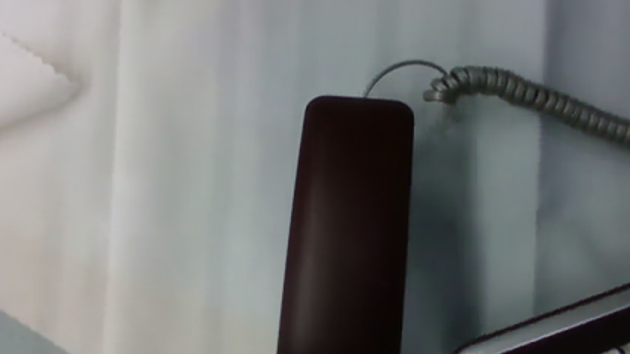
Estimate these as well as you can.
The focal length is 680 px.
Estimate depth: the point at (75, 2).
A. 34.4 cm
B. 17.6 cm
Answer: A
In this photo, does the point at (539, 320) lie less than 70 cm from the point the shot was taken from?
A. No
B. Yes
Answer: B
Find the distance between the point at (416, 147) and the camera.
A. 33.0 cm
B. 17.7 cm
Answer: A
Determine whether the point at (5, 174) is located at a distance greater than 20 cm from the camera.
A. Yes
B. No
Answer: A
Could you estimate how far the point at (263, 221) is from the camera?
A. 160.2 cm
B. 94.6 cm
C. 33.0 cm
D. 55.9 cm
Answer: C
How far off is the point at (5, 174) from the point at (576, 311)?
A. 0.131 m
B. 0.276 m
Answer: B
